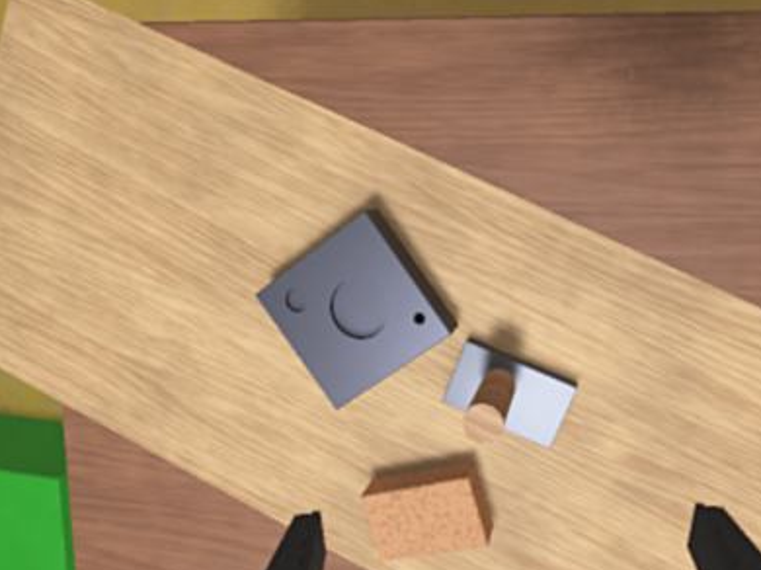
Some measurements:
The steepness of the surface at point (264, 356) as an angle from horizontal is 0 deg.
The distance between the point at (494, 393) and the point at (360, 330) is 9.1 centimeters.
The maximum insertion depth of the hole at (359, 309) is 0.5 centimeters.
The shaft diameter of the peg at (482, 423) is 2.0 centimeters.
